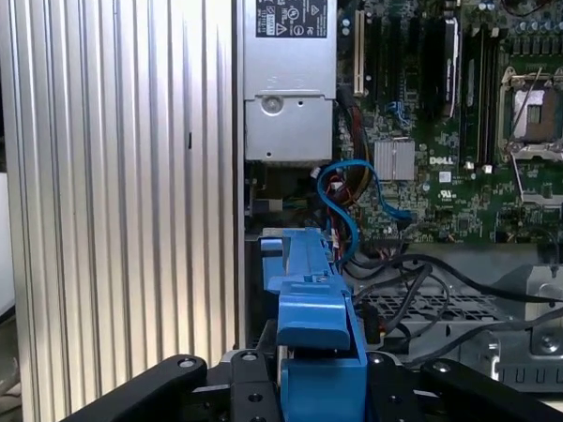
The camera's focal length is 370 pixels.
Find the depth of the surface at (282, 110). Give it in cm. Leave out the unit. 26.7
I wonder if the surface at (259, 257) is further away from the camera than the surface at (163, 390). yes
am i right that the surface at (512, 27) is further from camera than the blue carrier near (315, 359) yes
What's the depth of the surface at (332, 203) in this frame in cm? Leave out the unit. 32.0
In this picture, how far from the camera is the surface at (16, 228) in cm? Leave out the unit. 43.1
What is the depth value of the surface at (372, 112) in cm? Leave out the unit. 40.9
